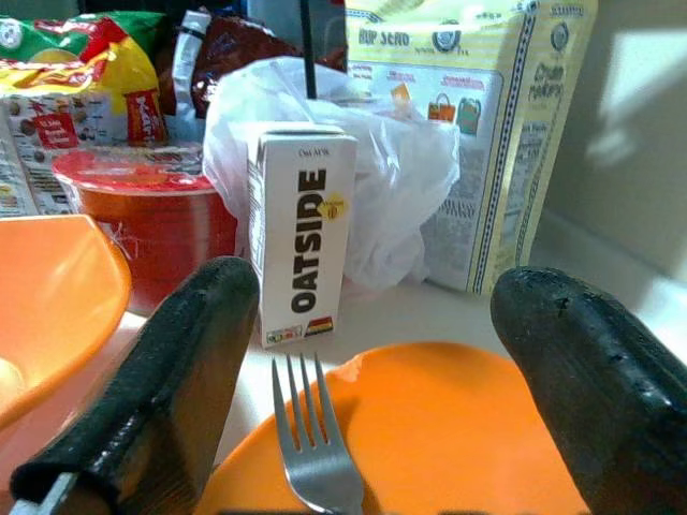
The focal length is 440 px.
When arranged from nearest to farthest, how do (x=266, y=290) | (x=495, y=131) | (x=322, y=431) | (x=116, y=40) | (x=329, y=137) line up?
1. (x=322, y=431)
2. (x=329, y=137)
3. (x=266, y=290)
4. (x=495, y=131)
5. (x=116, y=40)

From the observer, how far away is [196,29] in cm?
32.7

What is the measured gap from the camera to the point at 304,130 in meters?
0.202

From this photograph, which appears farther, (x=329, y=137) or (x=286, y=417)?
(x=329, y=137)

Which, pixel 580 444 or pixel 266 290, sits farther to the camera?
pixel 266 290

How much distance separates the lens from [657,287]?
282 millimetres

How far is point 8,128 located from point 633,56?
0.437 meters

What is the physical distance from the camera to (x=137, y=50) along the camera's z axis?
0.338 metres

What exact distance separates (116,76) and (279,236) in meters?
0.197

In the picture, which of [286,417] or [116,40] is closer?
[286,417]

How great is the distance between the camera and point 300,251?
0.223 meters

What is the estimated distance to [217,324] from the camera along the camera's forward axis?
7.4 cm

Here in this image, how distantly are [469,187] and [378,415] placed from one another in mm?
154

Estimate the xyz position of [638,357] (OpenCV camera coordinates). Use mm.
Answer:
(43, 16, 63)

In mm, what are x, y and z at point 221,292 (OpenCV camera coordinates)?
(-23, 8, 81)

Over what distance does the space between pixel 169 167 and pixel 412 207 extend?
14.6 cm

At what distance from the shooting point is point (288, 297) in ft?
0.769

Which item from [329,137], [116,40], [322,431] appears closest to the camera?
[322,431]

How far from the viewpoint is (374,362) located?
21.1 cm

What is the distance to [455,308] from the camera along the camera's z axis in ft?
0.959

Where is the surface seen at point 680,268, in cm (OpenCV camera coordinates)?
(21.2, 1.2, 27.2)

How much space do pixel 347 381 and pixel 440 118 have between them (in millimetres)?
171

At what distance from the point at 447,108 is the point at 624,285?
7.00 inches
